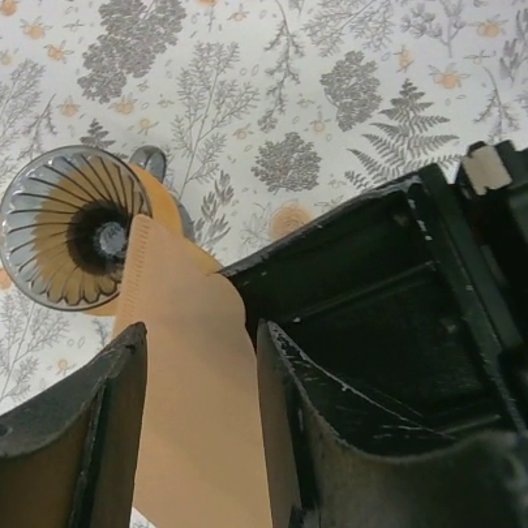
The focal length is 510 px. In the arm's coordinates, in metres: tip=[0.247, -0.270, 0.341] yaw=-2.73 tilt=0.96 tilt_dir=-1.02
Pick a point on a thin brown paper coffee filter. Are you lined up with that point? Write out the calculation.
Thin brown paper coffee filter: pixel (201, 475)
Spot straight below the gripper: (209, 332)
Offset right in the picture ≈ -0.006 m
Offset up in the picture ≈ -0.049 m
Picture right, in the arm's axes = (cos(yaw), sin(yaw)) = (cos(-2.73), sin(-2.73)) = (-0.916, -0.400)
Picture up, in the arm's axes = (-sin(yaw), cos(yaw)) = (0.400, -0.916)
Move = offset right × picture right + offset up × picture up = -0.006 × (-0.916, -0.400) + (-0.049) × (0.400, -0.916) = (-0.014, 0.047) m
New position = tip + move = (0.247, -0.270) + (-0.014, 0.047) = (0.233, -0.223) m
Distance to move = √((-0.014)² + 0.047²) = 0.049 m
Lined up (within 0.02 m)? 0.049 ≥ 0.02, so no
